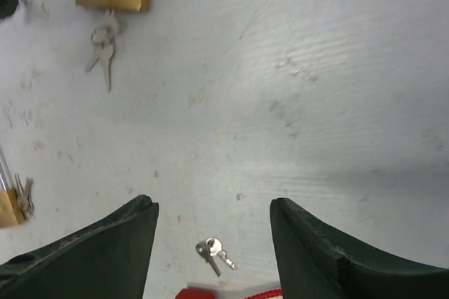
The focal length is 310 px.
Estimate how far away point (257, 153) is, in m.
0.224
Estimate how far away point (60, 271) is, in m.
0.062
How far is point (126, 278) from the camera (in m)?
0.100
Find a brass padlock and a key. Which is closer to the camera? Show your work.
Brass padlock: pixel (6, 214), depth ~ 36.9 cm
Key: pixel (201, 248), depth ~ 26.6 cm
Depths: 26.6 < 36.9
Closer to the camera: key
